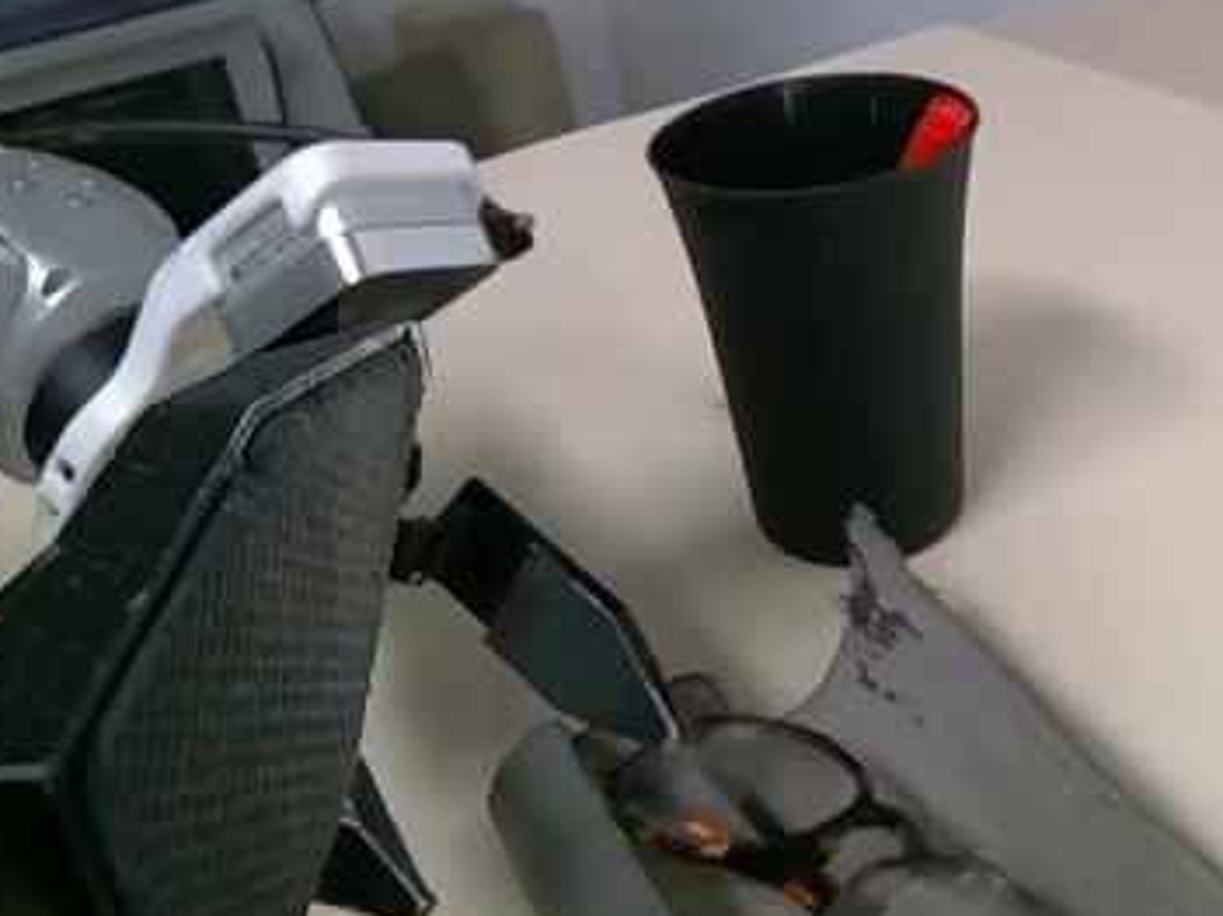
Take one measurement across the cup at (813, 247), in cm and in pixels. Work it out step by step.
Real size ≈ 13.0 cm
Opposite edges: (813, 78), (813, 562)
Apparent size = 562 − 78 = 484 px
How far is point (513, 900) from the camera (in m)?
0.282
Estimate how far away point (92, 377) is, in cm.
27.3
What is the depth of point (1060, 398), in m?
0.417
